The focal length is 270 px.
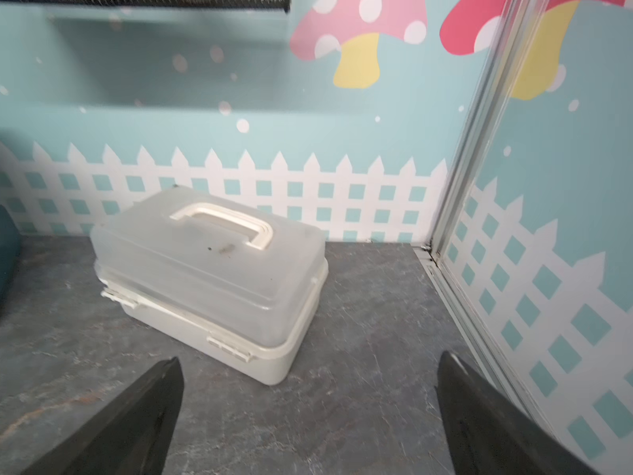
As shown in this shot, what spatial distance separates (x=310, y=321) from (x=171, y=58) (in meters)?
0.433

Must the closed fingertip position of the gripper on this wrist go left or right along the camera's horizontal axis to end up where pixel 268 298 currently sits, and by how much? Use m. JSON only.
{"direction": "left", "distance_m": 0.042}

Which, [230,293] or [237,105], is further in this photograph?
[237,105]

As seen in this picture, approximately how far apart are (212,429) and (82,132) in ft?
1.620

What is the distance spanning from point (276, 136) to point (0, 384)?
46.7cm

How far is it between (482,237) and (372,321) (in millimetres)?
243

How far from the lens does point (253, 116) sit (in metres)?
0.453

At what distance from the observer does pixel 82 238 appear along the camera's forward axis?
48.8cm

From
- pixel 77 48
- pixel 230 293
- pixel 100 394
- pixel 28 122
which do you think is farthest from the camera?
pixel 28 122

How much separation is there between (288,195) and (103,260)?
319 mm

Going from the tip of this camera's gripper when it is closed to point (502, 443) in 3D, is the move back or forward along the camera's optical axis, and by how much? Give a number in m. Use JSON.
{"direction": "back", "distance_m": 0.023}

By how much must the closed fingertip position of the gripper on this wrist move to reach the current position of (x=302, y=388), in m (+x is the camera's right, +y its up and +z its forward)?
(-0.013, -0.115, 0.217)

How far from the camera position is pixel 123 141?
45.3 centimetres

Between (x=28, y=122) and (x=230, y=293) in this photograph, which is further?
(x=28, y=122)

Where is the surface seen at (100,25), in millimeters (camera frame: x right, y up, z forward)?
(-322, 294, 372)

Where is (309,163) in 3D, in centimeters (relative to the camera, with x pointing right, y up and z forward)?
(-1.4, 13.3, 50.3)

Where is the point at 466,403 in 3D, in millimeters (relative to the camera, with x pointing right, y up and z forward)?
(47, -49, 88)

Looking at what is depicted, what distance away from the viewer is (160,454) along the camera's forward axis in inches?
3.18

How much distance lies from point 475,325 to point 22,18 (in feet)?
2.704

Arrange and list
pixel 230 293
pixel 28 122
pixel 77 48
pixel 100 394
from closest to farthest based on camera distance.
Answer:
pixel 230 293
pixel 100 394
pixel 77 48
pixel 28 122

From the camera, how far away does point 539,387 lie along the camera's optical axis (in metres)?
0.361

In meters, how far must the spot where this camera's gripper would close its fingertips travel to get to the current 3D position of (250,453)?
0.229

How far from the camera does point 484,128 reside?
0.456 metres

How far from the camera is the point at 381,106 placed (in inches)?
18.06

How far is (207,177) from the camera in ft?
1.635

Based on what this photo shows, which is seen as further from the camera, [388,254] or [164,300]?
[388,254]

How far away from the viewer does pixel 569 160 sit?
12.60 inches
